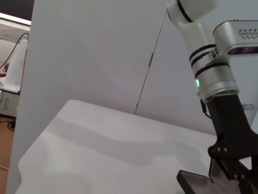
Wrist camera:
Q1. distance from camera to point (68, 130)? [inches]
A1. 21.9

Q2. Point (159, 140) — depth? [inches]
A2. 25.2

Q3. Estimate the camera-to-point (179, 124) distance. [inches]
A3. 31.3

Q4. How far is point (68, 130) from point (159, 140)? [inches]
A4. 9.3

